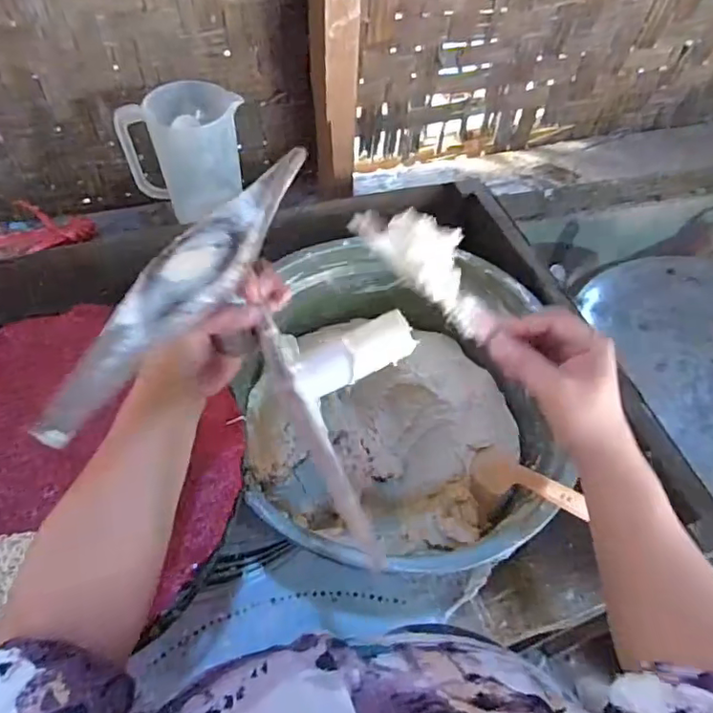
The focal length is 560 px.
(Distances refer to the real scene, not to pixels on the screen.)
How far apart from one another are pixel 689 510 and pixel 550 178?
0.612 meters

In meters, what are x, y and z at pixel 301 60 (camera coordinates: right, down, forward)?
(-0.073, -0.391, 0.742)

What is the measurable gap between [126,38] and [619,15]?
2.340 feet

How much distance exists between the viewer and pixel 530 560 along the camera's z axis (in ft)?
2.155

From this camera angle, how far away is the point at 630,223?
1052mm

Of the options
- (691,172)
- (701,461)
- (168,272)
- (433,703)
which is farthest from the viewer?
(691,172)

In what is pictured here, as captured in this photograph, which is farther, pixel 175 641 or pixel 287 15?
pixel 287 15

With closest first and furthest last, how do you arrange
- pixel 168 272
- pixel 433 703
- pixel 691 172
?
pixel 433 703 < pixel 168 272 < pixel 691 172

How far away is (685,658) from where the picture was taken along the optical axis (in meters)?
0.369

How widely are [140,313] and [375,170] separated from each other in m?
0.710

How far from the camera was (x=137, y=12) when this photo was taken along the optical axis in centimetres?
64.2

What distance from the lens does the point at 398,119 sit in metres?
0.891

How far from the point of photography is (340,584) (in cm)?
64.5

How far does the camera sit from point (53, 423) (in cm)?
30.7

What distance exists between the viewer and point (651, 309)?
80.8 cm

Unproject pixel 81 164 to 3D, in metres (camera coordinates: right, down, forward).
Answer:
(-0.385, -0.269, 0.787)

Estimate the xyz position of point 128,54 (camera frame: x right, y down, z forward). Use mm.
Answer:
(-276, -365, 679)

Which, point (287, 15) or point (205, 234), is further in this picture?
point (287, 15)

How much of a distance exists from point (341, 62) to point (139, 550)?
0.578 m

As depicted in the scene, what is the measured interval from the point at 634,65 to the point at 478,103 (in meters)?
0.280

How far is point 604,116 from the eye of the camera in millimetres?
1017

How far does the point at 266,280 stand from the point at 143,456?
15.0 centimetres
